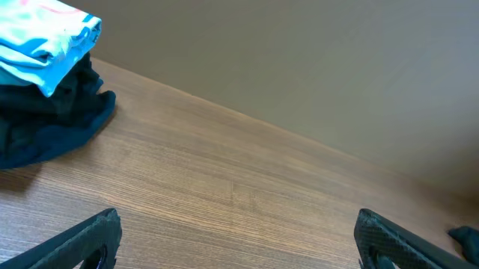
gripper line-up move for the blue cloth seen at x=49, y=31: Left: 21.3 cm; up: 5.9 cm.
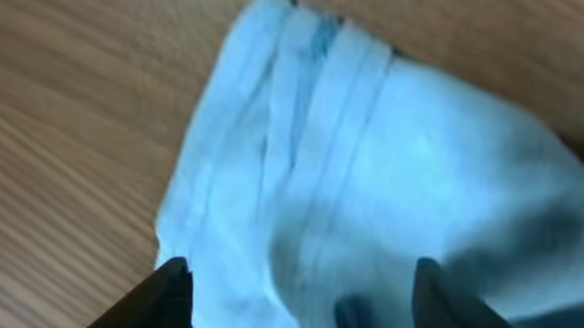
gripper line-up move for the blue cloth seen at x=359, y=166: Right: 1.6 cm; up: 0.3 cm.
